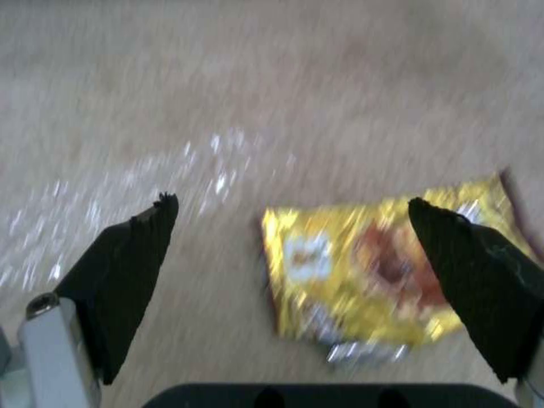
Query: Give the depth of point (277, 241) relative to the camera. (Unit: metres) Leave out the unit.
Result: 0.159
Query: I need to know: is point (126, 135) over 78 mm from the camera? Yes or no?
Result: yes
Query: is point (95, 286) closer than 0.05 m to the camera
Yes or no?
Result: no
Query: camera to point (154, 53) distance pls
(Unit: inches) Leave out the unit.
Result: 9.2
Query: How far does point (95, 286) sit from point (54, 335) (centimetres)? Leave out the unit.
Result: 1.3
